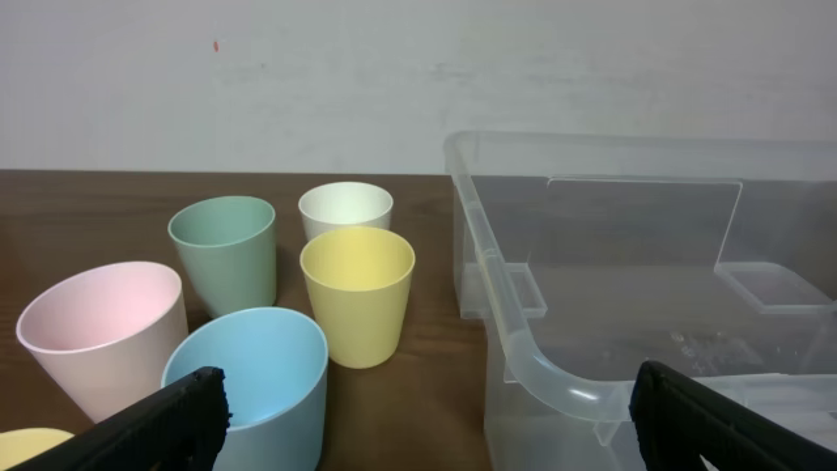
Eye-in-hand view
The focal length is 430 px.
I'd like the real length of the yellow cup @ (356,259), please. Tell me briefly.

Probably 100 mm.

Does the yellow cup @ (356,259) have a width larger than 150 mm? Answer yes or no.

no

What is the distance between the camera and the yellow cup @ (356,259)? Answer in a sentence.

That's 328 mm.

